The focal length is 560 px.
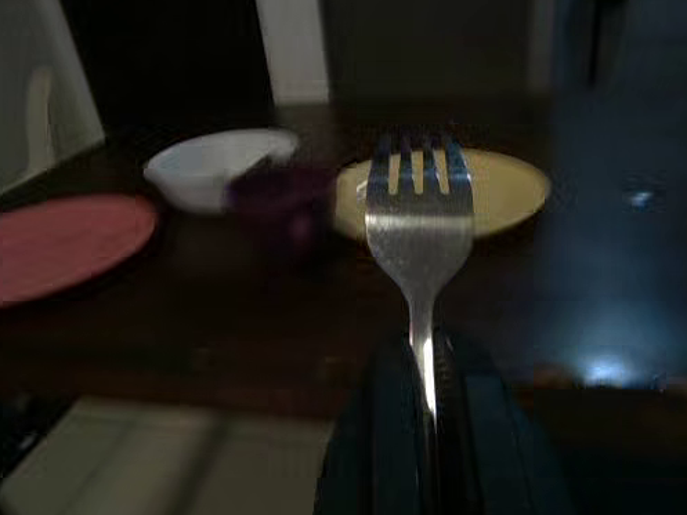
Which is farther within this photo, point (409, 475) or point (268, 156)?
point (268, 156)

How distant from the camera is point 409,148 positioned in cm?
15.7

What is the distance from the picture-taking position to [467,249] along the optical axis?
0.124 m

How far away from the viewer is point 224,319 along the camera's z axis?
16.19 inches

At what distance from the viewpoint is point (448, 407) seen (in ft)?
0.271

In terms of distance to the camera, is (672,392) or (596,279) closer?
(672,392)

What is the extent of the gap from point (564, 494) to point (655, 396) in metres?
0.266

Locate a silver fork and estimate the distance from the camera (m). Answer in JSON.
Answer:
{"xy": [419, 217], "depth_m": 0.128}

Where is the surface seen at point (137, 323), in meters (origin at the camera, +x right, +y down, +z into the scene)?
(-0.156, 0.050, 0.424)

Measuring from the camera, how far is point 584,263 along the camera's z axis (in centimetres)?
41.4

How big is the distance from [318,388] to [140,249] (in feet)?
0.836

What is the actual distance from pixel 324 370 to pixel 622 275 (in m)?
0.227

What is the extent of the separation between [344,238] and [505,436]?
1.334ft

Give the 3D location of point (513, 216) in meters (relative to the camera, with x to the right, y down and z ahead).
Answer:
(0.143, -0.035, 0.466)

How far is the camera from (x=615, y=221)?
18.29 inches

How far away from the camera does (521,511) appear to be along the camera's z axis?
0.211 feet

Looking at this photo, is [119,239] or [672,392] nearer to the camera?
[672,392]

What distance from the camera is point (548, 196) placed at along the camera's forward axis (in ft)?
1.706
